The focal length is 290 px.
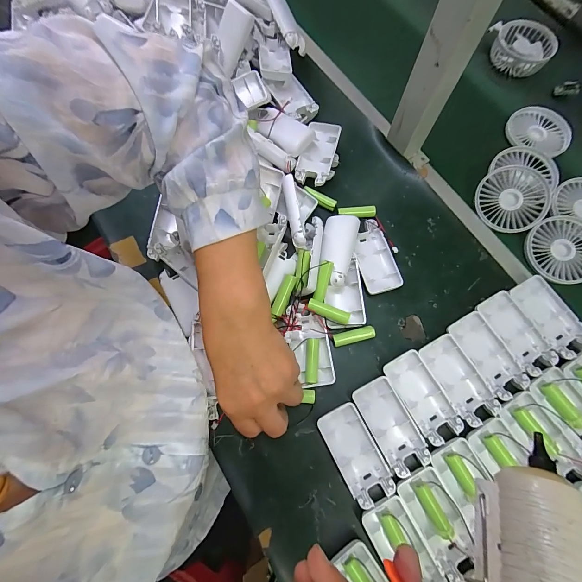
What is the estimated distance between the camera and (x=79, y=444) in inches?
7.39

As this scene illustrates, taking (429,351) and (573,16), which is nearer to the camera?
(429,351)

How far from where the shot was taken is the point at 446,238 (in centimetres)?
38.6

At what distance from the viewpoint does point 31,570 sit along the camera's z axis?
0.163m

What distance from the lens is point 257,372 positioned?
25.5 cm

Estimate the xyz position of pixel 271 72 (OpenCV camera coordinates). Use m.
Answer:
(-0.027, -0.304, 0.405)

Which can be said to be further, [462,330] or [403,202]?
[403,202]

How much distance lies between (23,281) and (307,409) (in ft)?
0.905

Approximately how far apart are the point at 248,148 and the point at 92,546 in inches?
12.25

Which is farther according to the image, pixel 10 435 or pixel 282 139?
pixel 282 139

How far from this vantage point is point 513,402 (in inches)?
12.41

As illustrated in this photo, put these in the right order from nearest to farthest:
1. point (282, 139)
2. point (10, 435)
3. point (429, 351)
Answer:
point (10, 435) < point (429, 351) < point (282, 139)

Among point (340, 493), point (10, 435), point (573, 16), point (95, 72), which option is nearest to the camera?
point (10, 435)

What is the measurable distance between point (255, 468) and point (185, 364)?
6.04 inches

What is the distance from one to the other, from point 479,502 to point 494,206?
371 millimetres

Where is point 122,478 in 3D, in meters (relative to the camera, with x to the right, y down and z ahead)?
(-0.128, 0.143, 0.222)

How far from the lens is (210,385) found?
32.3 cm

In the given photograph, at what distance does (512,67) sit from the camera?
0.474 m

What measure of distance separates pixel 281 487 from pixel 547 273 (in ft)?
1.361

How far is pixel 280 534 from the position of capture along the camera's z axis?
0.975ft

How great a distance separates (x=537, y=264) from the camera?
379 millimetres

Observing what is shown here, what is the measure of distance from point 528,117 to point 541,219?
0.188m

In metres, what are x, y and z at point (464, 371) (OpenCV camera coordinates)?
(0.198, 0.092, 0.332)
